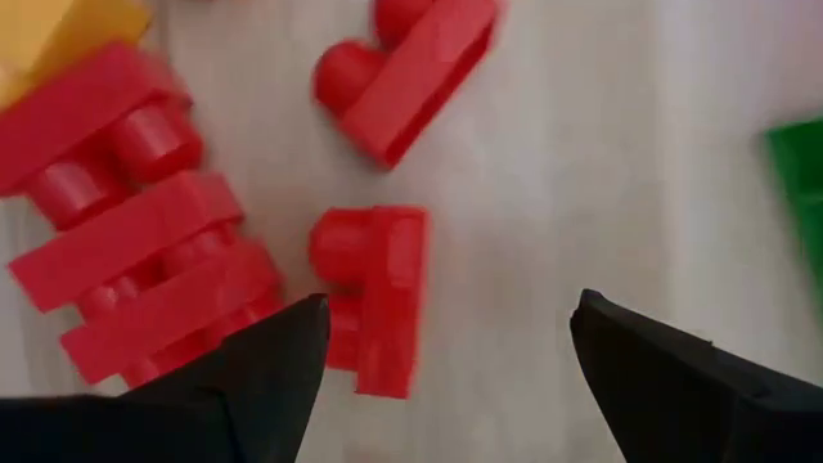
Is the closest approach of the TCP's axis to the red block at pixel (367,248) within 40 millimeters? yes
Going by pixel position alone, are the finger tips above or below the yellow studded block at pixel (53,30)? The finger tips appear below the yellow studded block at pixel (53,30) in the photo.
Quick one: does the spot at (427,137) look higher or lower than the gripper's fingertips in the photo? In the photo, the spot at (427,137) appears higher than the gripper's fingertips.
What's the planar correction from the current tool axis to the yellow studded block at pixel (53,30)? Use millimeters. To center the yellow studded block at pixel (53,30) on the tool axis, the gripper moves 119 millimeters left and 69 millimeters up.
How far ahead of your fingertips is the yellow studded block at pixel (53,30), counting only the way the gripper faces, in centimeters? Looks like 4.2 centimeters.
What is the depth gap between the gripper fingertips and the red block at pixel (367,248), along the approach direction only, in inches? The red block at pixel (367,248) is 1.1 inches ahead.
